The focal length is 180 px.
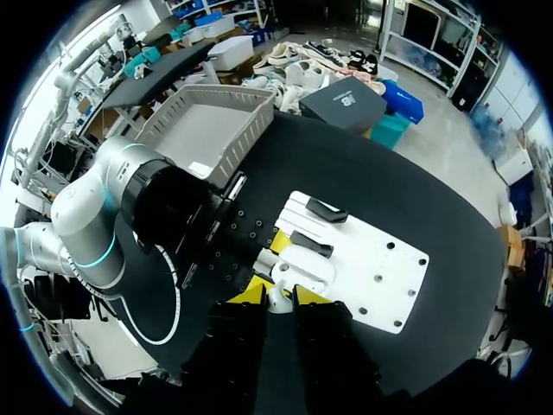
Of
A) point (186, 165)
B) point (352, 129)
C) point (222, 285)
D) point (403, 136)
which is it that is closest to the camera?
point (222, 285)

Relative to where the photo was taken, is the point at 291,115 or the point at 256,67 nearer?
the point at 291,115

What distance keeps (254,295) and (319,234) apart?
21.7 centimetres

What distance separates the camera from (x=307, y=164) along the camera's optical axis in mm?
349

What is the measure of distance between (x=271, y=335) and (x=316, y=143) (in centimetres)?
38.5

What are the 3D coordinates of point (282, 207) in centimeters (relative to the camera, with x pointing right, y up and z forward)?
(0.3, 1.7, 32.8)

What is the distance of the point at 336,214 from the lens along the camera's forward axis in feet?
0.916

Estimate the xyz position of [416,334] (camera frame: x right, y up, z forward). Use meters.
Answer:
(0.263, -0.227, 0.223)

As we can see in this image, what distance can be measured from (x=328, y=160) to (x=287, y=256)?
272 mm

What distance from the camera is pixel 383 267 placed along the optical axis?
0.880 ft

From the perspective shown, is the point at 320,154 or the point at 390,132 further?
the point at 390,132

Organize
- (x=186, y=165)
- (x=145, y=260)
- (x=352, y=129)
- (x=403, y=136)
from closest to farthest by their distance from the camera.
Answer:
(x=145, y=260) → (x=186, y=165) → (x=352, y=129) → (x=403, y=136)

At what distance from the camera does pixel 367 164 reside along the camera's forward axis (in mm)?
333

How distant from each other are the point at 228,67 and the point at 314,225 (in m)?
1.581

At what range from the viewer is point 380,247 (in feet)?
0.914

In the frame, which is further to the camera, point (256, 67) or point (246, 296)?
point (256, 67)

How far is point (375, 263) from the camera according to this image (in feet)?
0.893

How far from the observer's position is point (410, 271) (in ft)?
0.845

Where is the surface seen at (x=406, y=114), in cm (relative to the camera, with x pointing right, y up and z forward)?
(83.6, 68.0, 84.9)

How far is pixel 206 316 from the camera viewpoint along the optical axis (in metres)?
0.287

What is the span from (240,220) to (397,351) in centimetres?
36.5

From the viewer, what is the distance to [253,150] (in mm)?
375

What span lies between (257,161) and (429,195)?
15.15 inches
